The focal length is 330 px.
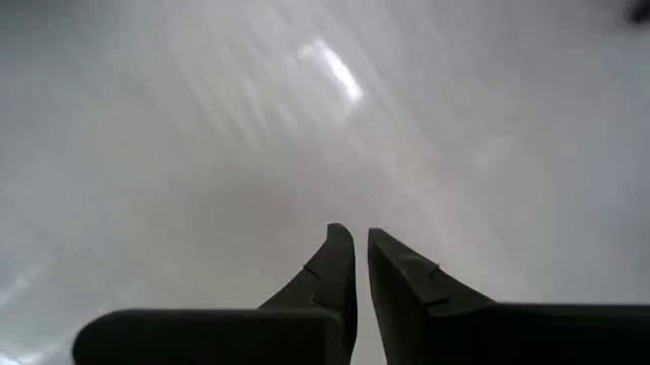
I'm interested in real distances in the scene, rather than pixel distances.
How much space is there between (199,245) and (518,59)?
22.3 cm

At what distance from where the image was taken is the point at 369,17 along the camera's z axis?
0.615 ft

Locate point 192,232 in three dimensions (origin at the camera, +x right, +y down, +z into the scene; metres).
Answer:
(-0.079, 0.029, 0.189)

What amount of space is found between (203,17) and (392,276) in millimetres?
172

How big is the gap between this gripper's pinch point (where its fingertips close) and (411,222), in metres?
0.103

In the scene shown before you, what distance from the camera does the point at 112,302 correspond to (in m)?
0.189

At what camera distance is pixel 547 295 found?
0.722 feet

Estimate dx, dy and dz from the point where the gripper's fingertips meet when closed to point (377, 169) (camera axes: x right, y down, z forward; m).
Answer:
(0.019, -0.027, 0.088)

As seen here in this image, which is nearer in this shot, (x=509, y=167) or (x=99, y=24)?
(x=99, y=24)

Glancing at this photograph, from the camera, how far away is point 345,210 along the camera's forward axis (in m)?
0.198

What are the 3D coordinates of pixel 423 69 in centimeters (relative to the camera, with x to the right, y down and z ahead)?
(5.6, -6.8, 19.4)

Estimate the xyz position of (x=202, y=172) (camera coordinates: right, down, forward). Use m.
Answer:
(-0.072, -0.006, 0.186)

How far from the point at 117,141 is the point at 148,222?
1.90 inches

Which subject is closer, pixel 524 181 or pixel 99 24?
pixel 99 24

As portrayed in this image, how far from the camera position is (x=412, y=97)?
195mm

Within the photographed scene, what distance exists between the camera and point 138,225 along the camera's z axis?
18.6 cm

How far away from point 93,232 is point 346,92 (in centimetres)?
16.5

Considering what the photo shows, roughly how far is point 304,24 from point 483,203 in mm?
154

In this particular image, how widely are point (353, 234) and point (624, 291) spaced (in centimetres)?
19.7

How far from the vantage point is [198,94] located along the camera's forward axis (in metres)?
0.182

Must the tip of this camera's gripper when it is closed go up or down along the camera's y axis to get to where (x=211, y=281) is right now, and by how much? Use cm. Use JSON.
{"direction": "down", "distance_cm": 4.0}

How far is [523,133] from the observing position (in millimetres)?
205

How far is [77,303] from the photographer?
0.186 meters

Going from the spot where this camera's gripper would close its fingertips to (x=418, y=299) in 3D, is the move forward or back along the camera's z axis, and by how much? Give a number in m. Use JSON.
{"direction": "back", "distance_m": 0.046}
